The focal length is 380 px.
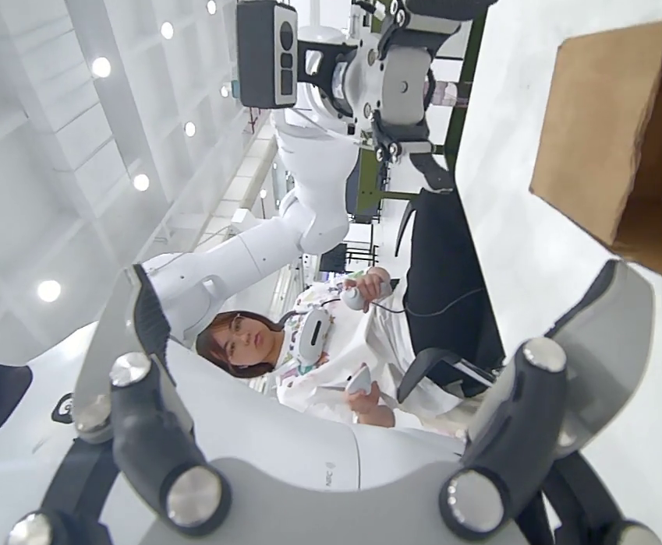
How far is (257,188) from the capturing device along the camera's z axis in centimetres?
657.4

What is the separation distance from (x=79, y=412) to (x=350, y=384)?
947mm

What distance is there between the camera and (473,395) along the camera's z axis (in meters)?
1.00

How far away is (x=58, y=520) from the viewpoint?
0.07 m

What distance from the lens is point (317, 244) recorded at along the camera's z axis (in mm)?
640

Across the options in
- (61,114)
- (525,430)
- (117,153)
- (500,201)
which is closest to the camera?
(525,430)

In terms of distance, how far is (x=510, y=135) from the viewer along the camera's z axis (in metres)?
0.42

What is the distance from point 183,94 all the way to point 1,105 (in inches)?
97.40

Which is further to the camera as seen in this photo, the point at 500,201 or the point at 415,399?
the point at 415,399

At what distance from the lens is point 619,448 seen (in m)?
0.24

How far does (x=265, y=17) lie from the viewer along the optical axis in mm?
224

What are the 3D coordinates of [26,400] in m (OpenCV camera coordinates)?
(-0.326, 0.137, 0.410)

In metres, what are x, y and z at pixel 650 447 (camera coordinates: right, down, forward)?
(0.192, 0.107, 0.210)

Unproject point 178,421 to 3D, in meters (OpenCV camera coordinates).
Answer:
(-0.030, 0.029, 0.077)

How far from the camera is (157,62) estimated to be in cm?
503.9

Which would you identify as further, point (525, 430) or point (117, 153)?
point (117, 153)

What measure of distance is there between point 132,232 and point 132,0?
3.02 m

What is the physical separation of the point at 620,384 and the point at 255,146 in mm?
7414

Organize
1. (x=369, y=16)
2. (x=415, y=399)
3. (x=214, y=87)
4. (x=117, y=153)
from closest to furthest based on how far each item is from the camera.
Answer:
(x=369, y=16) → (x=415, y=399) → (x=117, y=153) → (x=214, y=87)

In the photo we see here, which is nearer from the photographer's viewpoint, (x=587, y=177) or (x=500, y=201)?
(x=587, y=177)

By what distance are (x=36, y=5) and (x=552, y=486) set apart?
5546mm

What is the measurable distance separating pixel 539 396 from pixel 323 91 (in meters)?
0.32

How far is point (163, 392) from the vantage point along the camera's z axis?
0.268ft
